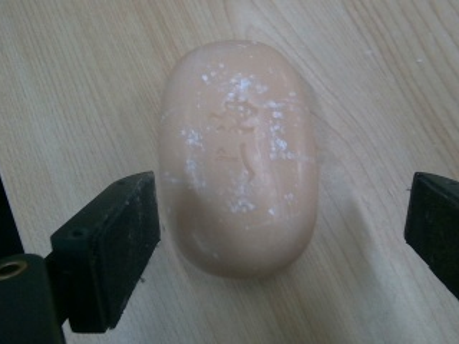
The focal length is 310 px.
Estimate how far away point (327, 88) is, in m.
0.139
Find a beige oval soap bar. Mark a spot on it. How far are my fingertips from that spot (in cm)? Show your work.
Where the fingertips would meet: at (282, 189), depth ~ 11.2 cm
Beige oval soap bar: at (238, 168), depth ~ 10.4 cm
Ahead = object depth - fingertip depth = 10.4 - 11.2 = -0.8 cm
Right of the fingertips ~ -1.5 cm
Down from the fingertips ~ -0.8 cm
Distance = sqrt(ahead**2 + right**2 + down**2) = sqrt((-0.8)**2 + (-1.5)**2 + (-0.8)**2) = 1.9 cm
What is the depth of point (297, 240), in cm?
10.6
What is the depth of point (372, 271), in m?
0.122
